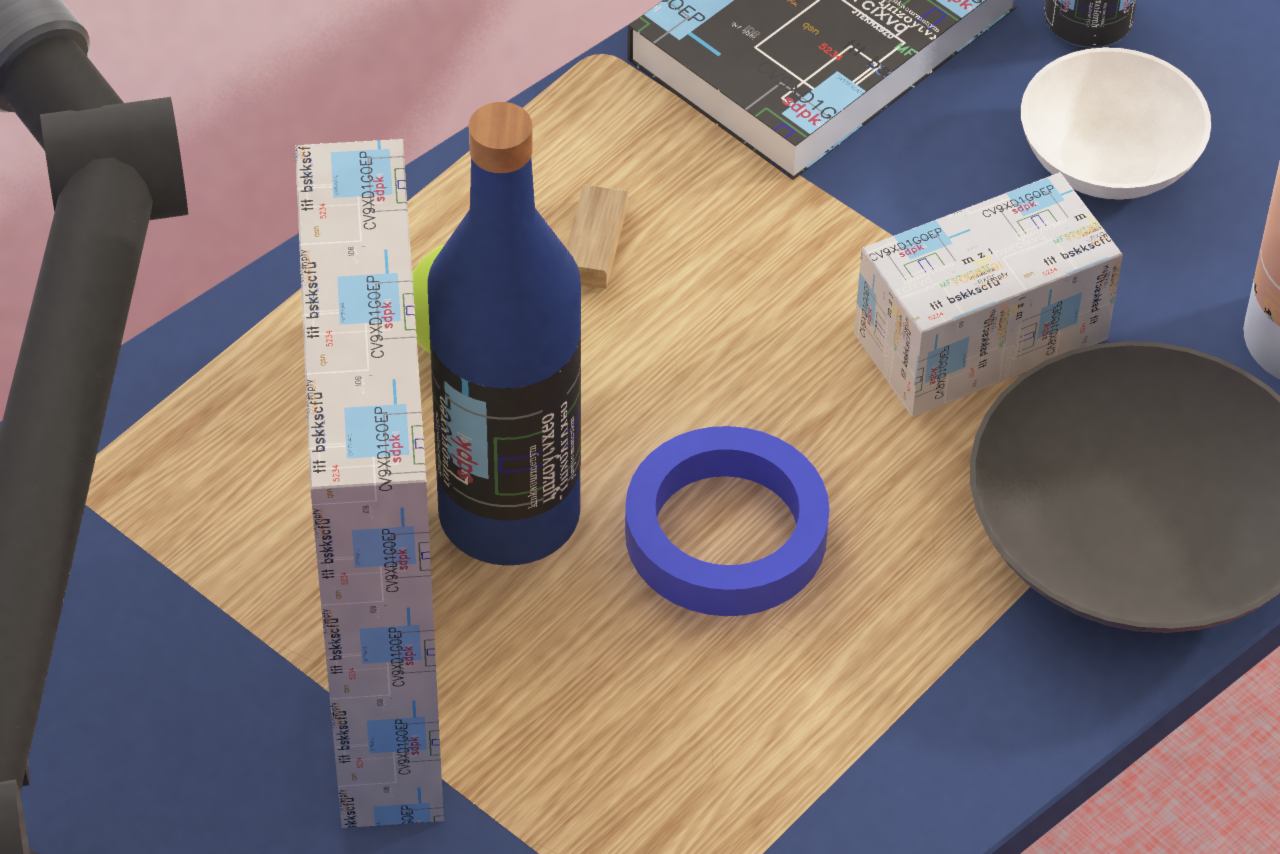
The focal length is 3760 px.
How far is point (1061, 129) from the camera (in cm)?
217.1
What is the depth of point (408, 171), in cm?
215.4
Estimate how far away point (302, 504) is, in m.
2.01
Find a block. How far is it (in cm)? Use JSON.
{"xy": [597, 232], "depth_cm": 210.7}
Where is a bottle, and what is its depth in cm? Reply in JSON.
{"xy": [505, 359], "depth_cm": 184.7}
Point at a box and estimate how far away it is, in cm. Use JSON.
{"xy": [369, 480], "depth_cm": 166.2}
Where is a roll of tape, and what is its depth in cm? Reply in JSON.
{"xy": [720, 580], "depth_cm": 195.0}
